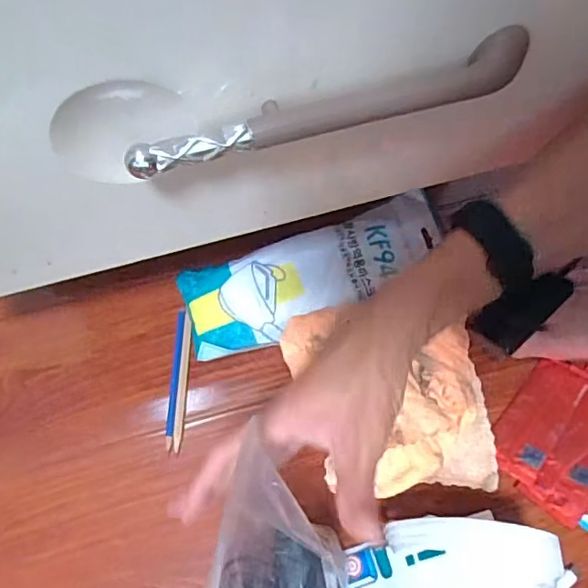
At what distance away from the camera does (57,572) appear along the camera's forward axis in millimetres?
427

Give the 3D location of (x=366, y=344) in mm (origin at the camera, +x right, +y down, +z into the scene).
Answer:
(44, 31, 332)

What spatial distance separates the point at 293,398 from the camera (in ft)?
1.074

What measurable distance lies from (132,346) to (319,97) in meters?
0.316

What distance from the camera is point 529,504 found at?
0.443 meters

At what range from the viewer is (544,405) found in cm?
47.2

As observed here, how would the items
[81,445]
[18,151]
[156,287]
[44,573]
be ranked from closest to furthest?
[18,151]
[44,573]
[81,445]
[156,287]

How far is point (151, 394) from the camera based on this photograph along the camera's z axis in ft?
1.600

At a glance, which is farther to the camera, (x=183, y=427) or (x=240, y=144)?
(x=183, y=427)

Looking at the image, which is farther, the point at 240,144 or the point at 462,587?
the point at 462,587

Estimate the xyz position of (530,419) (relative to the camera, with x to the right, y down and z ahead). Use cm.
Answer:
(20.0, 10.6, 46.5)

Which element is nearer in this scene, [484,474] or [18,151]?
[18,151]

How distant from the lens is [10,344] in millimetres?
502

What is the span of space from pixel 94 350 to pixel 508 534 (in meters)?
0.369

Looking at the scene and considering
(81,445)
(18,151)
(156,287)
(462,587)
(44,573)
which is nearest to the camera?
(18,151)

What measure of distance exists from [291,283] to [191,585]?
10.22 inches

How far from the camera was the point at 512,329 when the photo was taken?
36.0cm

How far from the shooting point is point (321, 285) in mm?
511

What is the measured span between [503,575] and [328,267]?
0.281 m

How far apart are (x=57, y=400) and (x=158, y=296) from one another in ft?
0.419

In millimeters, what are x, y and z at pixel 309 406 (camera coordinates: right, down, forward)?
(9, 66, 323)

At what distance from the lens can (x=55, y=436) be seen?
47.2 centimetres
